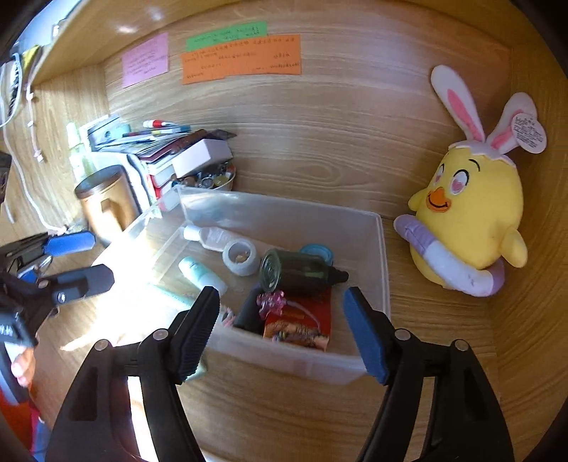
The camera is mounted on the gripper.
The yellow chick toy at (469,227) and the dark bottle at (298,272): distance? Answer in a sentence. Taking depth into account, the yellow chick toy at (469,227) and the dark bottle at (298,272) are 6.8 inches apart.
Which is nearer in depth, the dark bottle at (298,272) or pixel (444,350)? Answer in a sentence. Comparing the dark bottle at (298,272) and pixel (444,350), the smaller distance from the camera belongs to pixel (444,350).
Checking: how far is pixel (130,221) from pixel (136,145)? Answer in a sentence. Going straight from pixel (130,221) to pixel (136,145) covers 4.6 inches.
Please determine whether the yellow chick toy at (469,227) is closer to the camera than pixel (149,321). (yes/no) yes
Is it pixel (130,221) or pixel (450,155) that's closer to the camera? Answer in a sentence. Between pixel (130,221) and pixel (450,155), the one closer to the camera is pixel (450,155).
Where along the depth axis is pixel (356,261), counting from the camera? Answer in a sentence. The estimated depth of pixel (356,261) from the camera is 10.1 inches.
